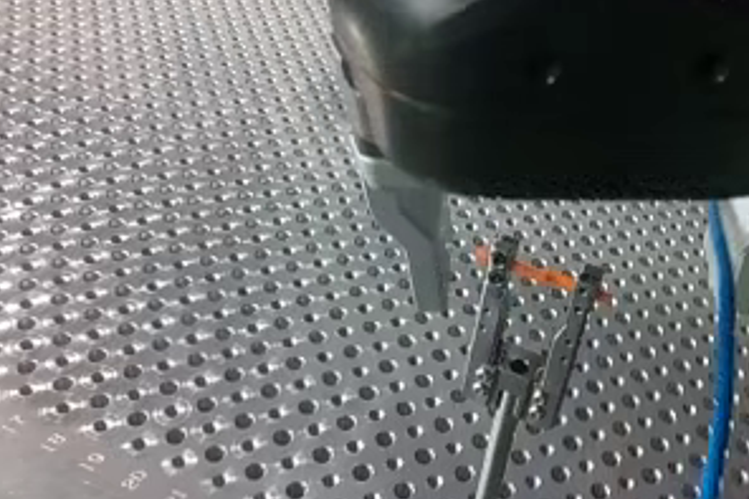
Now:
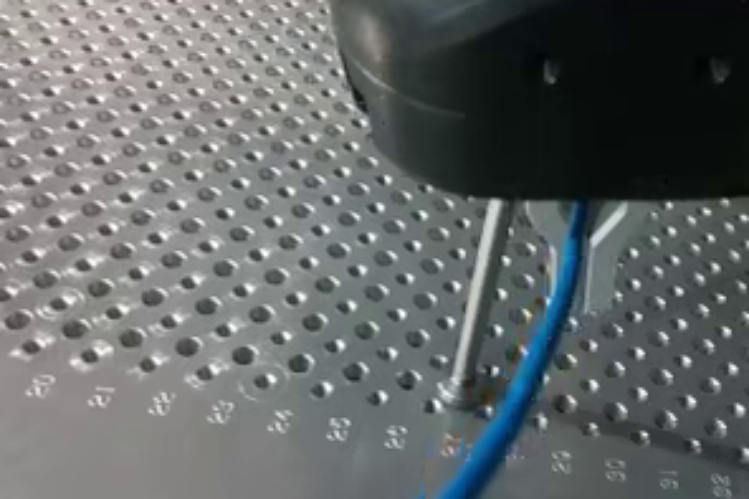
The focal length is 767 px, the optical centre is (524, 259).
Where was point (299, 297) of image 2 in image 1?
[358, 447]
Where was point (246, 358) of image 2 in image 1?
[296, 493]
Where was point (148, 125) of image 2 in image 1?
[292, 267]
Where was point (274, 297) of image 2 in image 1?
[337, 442]
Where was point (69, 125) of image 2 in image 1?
[232, 257]
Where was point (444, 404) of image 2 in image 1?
out of view
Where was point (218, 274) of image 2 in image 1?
[301, 411]
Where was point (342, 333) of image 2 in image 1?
[382, 489]
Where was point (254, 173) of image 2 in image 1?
[359, 325]
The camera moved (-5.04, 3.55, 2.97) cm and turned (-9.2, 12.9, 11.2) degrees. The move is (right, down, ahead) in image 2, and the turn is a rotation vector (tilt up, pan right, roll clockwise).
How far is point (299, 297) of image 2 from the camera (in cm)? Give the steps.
Same point in image 1: (358, 447)
Lens distortion: small
With the camera's turn undone = (358, 447) rotated by (9.2, -12.9, -11.2) degrees = (204, 376)
Parallax in x = 204 − 299 = -95 px
Pixels from centre = 204 − 524 = -320 px
Depth = (focal length × move right − pixels from centre × move ahead) / parallax = (767 × (-5.04) − (-320) × 2.97) / (-95) = (-3865.68 − (-950.4)) / (-95) = -2915.28 / (-95) = 30.7 cm
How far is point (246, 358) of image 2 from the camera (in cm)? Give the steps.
Same point in image 1: (296, 493)
Lens distortion: small
With the camera's turn undone = (296, 493) rotated by (9.2, -12.9, -11.2) degrees = (149, 437)
Parallax in x = 149 − 246 = -97 px
Pixels from centre = 149 − 524 = -375 px
Depth = (focal length × move right − pixels from centre × move ahead) / parallax = (767 × (-5.04) − (-375) × 2.97) / (-97) = (-3865.68 − (-1113.75)) / (-97) = -2751.93 / (-97) = 28.4 cm
